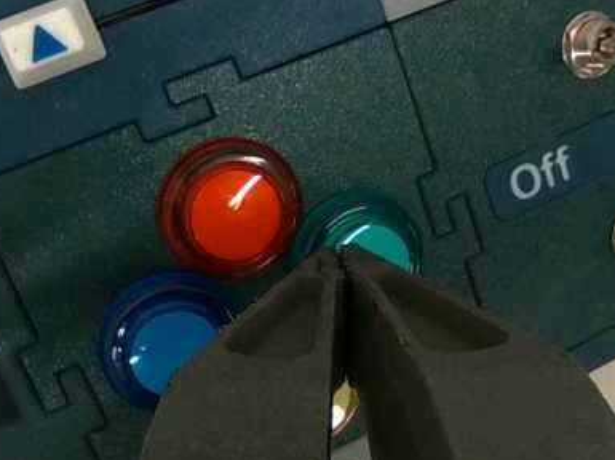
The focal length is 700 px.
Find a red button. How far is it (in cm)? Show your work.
Location: (230, 211)
Edge pixels: (157, 207), (301, 207)
Size in the image = 301 − 157 = 144 px
True size ≈ 3.2 cm
Depth = focal length × true size ÷ size in the image = 700 × 3.2 ÷ 144 = 15.6 cm
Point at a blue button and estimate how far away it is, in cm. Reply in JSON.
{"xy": [158, 337], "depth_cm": 14.9}
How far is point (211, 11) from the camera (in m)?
0.151
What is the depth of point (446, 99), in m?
0.167
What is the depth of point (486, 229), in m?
0.175
